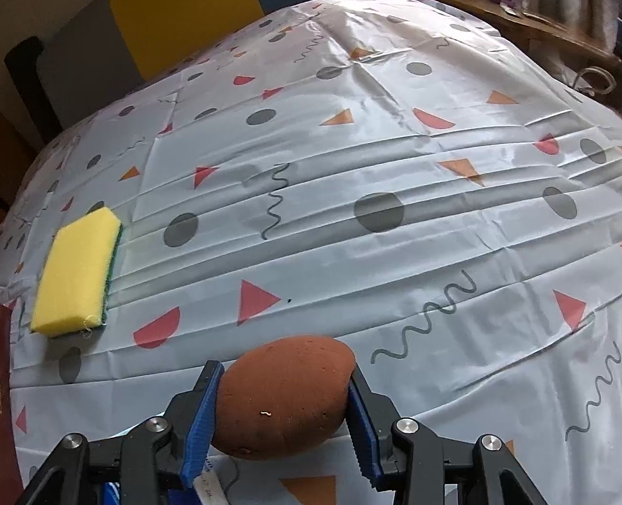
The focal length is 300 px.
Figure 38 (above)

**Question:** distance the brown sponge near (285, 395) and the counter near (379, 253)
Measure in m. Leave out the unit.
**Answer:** 0.094

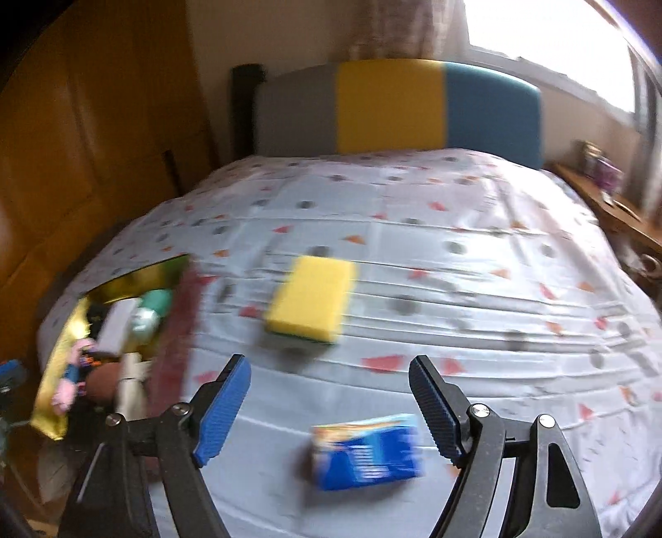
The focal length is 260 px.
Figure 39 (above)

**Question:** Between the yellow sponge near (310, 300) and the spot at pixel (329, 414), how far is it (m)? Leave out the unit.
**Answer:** 0.113

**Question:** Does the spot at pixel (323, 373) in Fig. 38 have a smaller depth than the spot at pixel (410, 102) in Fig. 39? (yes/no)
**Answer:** yes

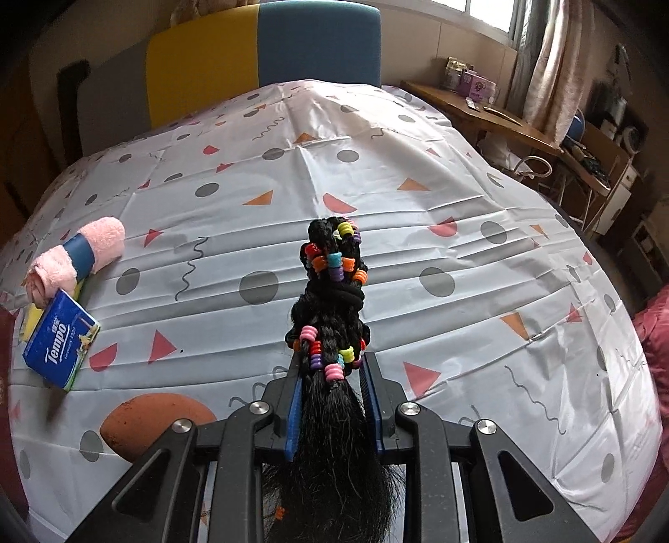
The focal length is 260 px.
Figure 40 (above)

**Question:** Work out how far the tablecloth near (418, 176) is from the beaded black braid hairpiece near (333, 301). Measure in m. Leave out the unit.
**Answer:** 0.231

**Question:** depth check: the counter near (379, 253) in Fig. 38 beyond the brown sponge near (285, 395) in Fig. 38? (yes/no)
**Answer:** yes

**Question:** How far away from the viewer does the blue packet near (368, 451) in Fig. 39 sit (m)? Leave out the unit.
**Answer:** 0.150

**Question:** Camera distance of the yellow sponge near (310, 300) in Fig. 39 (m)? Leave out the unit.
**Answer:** 0.256

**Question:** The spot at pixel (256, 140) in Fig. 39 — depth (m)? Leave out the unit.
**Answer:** 0.912

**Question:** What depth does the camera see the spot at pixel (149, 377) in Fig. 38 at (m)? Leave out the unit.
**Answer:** 0.141

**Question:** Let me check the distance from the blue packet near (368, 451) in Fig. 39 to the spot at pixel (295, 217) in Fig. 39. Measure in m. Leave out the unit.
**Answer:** 0.397

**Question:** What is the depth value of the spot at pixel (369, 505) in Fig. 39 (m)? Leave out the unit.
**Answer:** 0.138

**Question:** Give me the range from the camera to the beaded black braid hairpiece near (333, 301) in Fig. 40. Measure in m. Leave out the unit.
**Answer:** 0.114

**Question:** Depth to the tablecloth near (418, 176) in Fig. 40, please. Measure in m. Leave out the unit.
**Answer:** 0.267

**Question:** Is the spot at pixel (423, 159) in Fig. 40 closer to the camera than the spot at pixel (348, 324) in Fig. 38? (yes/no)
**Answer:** no

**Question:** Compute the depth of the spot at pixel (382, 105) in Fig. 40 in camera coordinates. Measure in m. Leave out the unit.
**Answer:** 0.363

